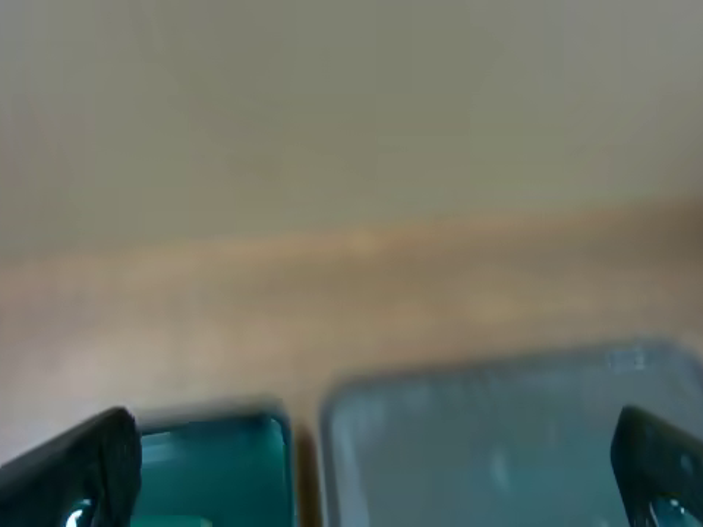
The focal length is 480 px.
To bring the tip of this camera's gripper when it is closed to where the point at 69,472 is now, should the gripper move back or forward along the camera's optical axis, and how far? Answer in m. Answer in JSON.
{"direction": "back", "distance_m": 0.018}

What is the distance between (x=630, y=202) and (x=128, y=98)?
65.8 cm

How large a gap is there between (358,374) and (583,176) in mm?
408

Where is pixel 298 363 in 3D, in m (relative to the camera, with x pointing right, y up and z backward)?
(-0.054, -0.102, -0.489)

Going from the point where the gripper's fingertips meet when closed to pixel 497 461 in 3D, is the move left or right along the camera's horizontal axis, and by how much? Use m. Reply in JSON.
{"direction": "right", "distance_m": 0.125}

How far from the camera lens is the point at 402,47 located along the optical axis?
46.5 cm

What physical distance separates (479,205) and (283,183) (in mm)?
262

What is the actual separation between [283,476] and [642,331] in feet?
1.349

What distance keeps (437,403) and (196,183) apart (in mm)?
353

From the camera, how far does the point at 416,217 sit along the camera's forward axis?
2.071ft

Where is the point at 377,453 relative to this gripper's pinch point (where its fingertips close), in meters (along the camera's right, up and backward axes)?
(0.019, -0.134, -0.325)

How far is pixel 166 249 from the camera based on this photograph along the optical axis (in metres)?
0.609

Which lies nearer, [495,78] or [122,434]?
[122,434]

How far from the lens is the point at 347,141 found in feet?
1.753

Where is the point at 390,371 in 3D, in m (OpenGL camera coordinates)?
(0.040, -0.108, -0.476)

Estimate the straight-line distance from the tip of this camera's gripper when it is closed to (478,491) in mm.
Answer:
355

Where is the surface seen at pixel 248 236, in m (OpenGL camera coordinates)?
(-0.131, 0.035, -0.615)

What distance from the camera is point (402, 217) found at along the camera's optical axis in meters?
0.628

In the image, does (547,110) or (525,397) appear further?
(547,110)

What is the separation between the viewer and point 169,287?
56.4cm

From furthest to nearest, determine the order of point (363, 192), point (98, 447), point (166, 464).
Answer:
point (363, 192), point (166, 464), point (98, 447)

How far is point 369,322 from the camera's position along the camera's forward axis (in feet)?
1.726

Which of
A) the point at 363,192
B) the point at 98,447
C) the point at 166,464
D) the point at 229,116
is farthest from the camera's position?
the point at 363,192

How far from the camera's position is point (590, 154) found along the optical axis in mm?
597

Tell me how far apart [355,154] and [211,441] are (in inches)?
13.11

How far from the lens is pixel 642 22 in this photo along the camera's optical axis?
1.564ft

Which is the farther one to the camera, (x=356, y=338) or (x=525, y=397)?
(x=356, y=338)
